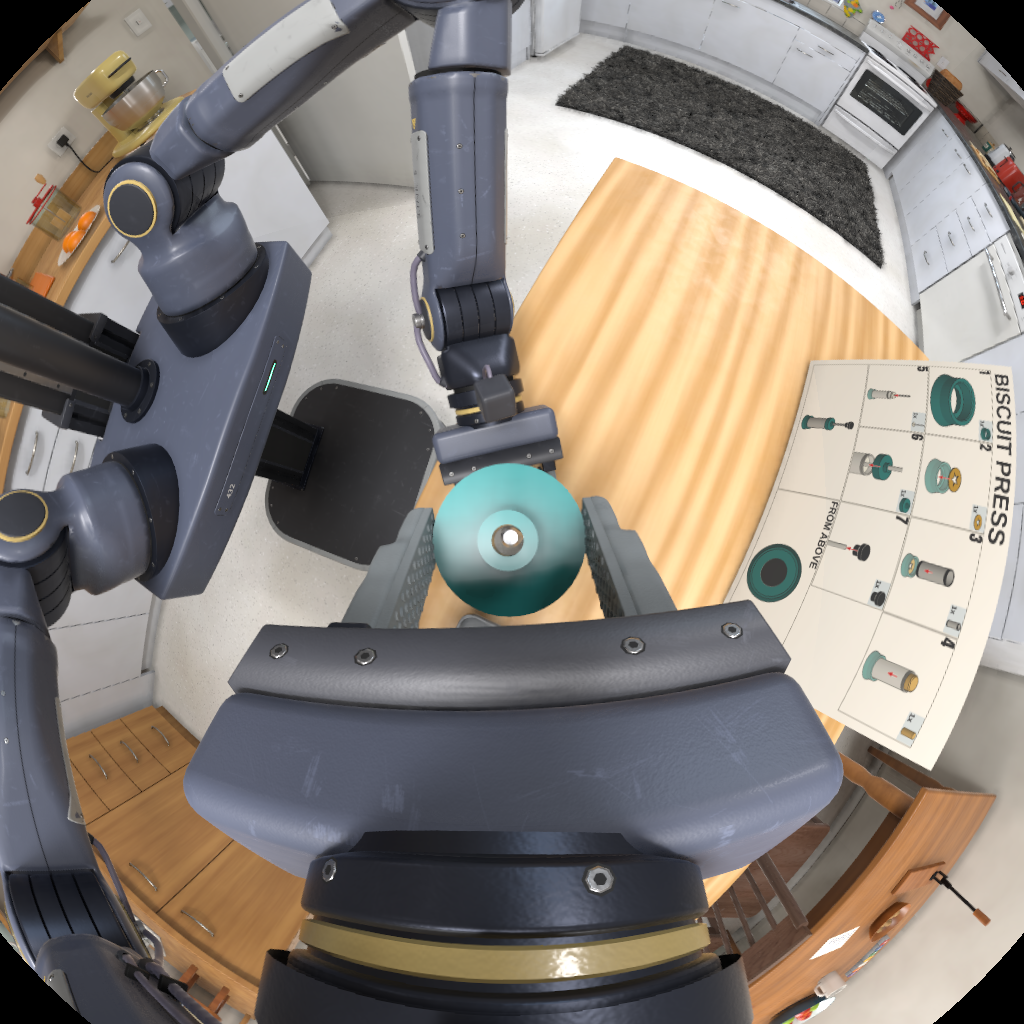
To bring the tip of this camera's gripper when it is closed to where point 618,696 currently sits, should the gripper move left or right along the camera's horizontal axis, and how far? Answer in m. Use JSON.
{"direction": "right", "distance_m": 0.019}

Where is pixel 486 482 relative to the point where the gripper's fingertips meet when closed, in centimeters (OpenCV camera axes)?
(-0.9, -1.6, -0.8)

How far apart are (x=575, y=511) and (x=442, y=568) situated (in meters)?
0.06

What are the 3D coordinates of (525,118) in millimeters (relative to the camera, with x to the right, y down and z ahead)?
(69, -2017, 1339)

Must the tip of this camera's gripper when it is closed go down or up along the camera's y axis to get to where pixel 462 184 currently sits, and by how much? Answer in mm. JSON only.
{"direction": "up", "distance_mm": 234}

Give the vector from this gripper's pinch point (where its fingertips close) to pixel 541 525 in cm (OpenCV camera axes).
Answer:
(1.3, 0.0, -1.0)

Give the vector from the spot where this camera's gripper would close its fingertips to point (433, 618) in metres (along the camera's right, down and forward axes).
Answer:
(-0.086, 0.114, 0.265)

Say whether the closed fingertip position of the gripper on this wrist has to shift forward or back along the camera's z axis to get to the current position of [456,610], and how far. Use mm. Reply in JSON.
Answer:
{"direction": "forward", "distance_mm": 265}

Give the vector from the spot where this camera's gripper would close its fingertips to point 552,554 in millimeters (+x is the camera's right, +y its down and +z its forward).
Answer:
(17, 12, -11)

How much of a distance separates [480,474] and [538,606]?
5.6 cm

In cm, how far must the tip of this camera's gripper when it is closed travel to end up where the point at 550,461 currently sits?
21.1

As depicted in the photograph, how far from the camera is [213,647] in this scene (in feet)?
4.02

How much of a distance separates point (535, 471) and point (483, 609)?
0.189ft

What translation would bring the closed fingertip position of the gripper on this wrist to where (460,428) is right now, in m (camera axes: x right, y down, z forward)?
(-0.044, -0.078, 0.180)

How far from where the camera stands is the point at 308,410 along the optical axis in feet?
3.29

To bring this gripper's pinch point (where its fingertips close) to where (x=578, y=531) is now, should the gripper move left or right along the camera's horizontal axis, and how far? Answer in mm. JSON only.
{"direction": "right", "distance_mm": 27}

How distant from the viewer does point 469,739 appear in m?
0.05

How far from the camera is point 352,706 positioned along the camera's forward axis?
6.1 centimetres

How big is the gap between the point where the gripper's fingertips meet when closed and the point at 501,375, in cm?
14.7

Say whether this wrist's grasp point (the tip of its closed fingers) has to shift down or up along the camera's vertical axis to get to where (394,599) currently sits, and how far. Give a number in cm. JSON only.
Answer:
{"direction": "down", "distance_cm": 2.0}
